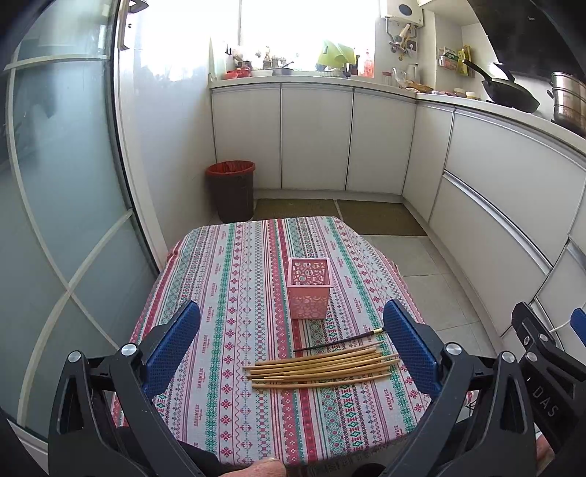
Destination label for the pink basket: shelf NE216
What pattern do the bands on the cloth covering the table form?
Stripes
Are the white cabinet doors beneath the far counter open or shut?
The cabinet doors are shut.
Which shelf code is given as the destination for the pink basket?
Shelf NE216
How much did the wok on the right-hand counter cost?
Can't tell from the photo.
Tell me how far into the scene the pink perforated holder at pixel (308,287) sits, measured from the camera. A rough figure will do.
371 millimeters
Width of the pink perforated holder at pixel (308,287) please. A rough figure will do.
73 millimeters
